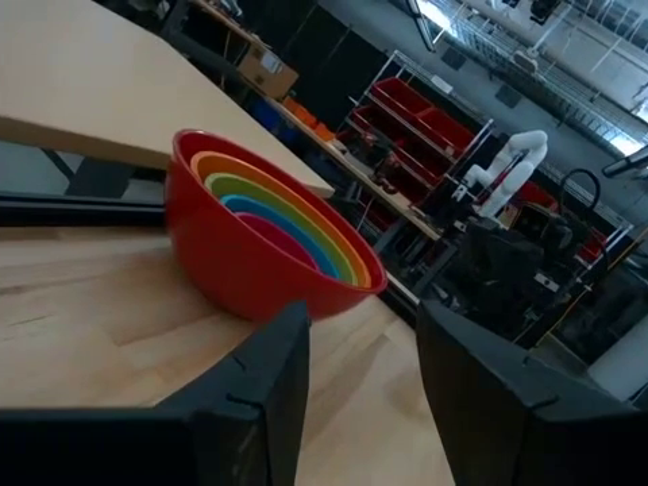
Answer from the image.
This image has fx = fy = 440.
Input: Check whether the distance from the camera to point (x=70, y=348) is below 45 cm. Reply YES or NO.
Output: YES
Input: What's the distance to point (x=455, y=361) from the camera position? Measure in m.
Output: Approx. 0.08 m
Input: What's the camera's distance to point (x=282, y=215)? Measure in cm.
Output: Approx. 54 cm
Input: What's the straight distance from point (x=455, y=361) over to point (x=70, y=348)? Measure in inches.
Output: Approx. 11 in
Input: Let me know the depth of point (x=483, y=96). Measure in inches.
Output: Approx. 193 in
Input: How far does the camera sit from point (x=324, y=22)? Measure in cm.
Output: Approx. 432 cm
